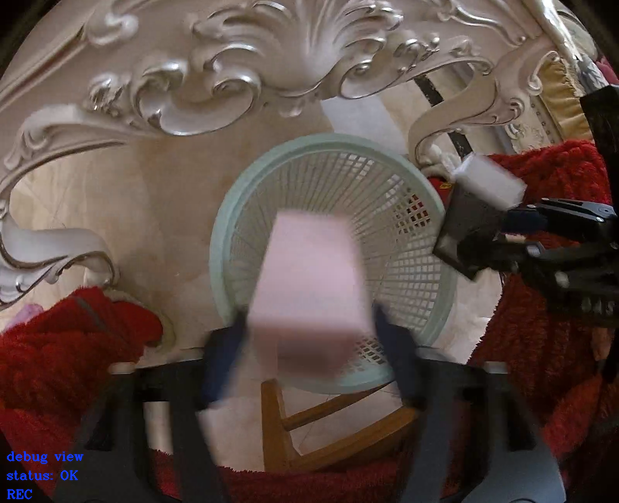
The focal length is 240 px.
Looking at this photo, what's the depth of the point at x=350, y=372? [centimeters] 20.1 cm, roughly.
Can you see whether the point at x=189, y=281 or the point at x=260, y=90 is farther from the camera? That would be the point at x=189, y=281.
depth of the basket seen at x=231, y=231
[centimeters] 19.6 cm, roughly.
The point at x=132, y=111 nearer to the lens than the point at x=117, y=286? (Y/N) Y
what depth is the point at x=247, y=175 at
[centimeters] 19.3 cm.
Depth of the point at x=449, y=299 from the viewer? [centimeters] Close to 21.9 cm.
